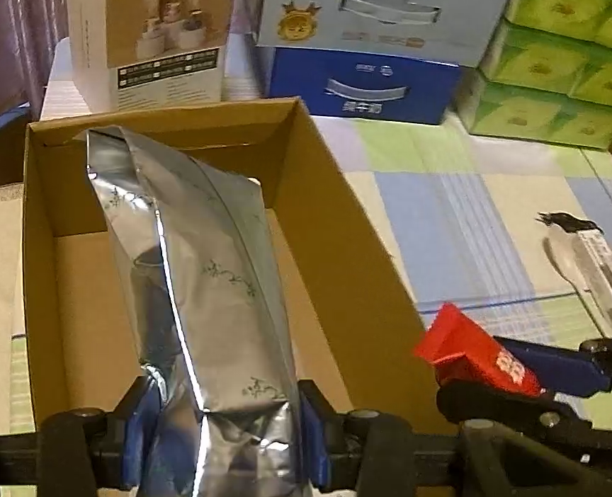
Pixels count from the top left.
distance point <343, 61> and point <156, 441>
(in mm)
519 millimeters
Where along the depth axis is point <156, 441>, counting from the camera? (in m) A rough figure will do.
0.11 meters
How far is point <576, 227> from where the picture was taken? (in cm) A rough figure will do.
57 centimeters
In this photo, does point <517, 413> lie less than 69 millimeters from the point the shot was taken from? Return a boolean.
false
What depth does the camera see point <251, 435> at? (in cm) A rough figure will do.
11 centimeters
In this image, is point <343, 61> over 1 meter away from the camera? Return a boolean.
false
